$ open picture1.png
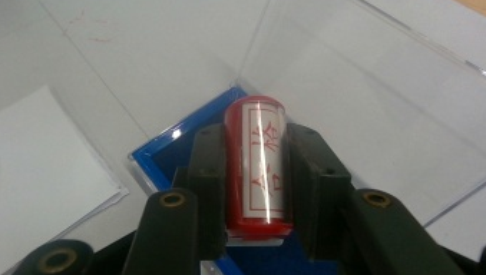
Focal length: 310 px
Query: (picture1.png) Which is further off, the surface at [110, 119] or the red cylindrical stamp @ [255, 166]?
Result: the surface at [110, 119]
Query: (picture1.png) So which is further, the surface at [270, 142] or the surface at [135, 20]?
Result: the surface at [135, 20]
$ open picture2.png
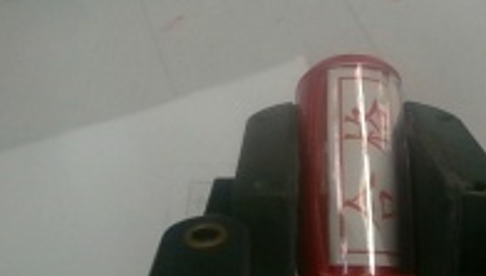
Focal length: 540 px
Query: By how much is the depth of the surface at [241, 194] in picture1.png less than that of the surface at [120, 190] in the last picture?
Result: 0.122m
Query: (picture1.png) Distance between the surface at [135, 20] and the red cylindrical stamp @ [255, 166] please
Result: 0.229m
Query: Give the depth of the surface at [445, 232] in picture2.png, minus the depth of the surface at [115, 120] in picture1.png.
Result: -0.138m
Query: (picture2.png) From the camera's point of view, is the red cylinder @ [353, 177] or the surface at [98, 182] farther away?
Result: the surface at [98, 182]
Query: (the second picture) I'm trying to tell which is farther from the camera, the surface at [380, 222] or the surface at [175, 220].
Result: the surface at [175, 220]
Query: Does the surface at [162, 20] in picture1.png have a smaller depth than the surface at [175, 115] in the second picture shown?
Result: no
